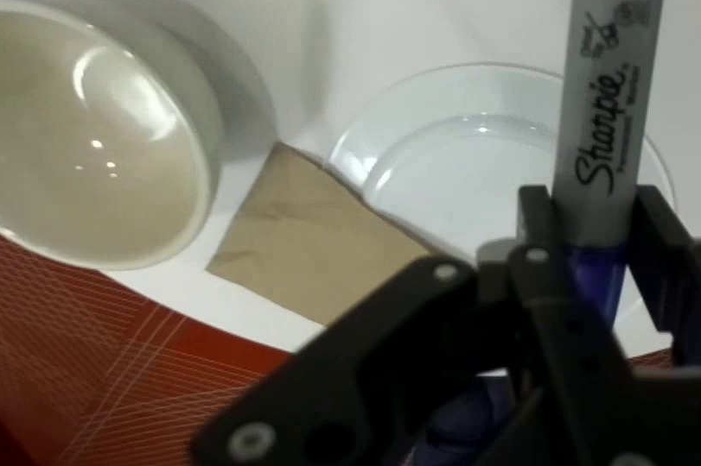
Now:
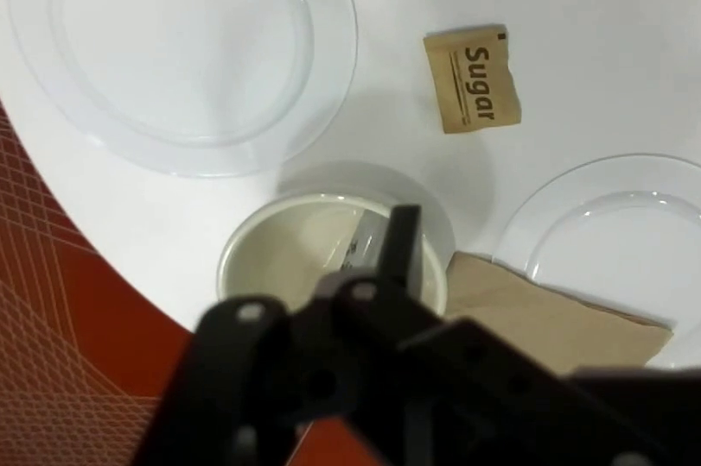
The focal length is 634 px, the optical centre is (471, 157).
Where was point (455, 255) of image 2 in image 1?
[276, 146]
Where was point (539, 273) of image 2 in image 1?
[379, 197]
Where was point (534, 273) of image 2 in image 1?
[373, 195]
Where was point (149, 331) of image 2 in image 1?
hidden
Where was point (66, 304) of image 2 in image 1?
out of view
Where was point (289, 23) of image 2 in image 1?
out of view
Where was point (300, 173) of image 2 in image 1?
out of view
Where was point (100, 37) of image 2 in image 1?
out of view
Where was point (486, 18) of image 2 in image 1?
out of view
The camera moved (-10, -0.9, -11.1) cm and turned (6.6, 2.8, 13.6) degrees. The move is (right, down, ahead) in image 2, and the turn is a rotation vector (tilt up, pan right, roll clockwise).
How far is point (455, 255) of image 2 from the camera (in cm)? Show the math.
Match in image 1: (276, 146)
Lens distortion: small
Corrected for the turn = (276, 146) rotated by (-6.6, -2.8, -13.6) degrees = (252, 270)
Shift in x = 252 − 455 = -203 px
Pixels from centre = 252 − 471 = -219 px
Depth = (focal length × move right − pixels from centre × move ahead) ÷ shift = (634 × (-10) − (-219) × (-11.1)) ÷ (-203) = (-6340 − 2430.9) ÷ (-203) = -8770.9 ÷ (-203) = 43.2 cm
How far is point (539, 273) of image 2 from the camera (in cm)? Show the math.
Match in image 1: (379, 197)
Lens distortion: small
Corrected for the turn = (379, 197) rotated by (-6.6, -2.8, -13.6) degrees = (367, 296)
Shift in x = 367 − 539 = -172 px
Pixels from centre = 367 − 471 = -104 px
Depth = (focal length × move right − pixels from centre × move ahead) ÷ shift = (634 × (-10) − (-104) × (-11.1)) ÷ (-172) = (-6340 − 1154.4) ÷ (-172) = -7494.4 ÷ (-172) = 43.6 cm
